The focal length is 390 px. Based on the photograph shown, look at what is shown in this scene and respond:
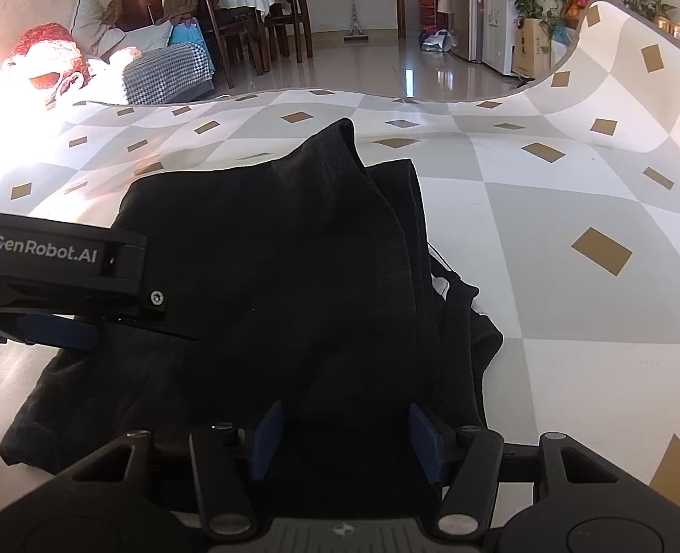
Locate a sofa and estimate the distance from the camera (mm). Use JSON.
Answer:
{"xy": [152, 69], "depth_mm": 1443}

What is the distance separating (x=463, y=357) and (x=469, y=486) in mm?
91

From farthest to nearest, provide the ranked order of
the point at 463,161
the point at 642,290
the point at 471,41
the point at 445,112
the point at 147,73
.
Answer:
1. the point at 471,41
2. the point at 147,73
3. the point at 445,112
4. the point at 463,161
5. the point at 642,290

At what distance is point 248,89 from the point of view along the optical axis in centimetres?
210.9

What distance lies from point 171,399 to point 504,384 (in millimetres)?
158

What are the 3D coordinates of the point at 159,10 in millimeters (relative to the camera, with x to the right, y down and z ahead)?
(-1095, -1682, 1790)

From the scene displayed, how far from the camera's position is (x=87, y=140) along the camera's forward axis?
689mm

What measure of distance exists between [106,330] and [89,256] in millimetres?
136

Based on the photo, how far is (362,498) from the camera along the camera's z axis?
0.396 feet

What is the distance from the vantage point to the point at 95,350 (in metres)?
0.20

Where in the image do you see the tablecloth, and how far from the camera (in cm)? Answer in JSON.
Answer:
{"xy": [574, 206], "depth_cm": 29.9}

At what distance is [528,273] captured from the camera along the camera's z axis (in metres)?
0.24

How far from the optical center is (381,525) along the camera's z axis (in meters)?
0.05

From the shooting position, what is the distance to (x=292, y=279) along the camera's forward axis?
177mm

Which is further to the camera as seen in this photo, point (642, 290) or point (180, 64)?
point (180, 64)

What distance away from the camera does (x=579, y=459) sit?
7.0 centimetres

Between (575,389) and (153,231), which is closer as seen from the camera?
(575,389)

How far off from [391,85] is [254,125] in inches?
70.08

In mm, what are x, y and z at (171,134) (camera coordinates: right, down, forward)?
(-326, -284, 673)
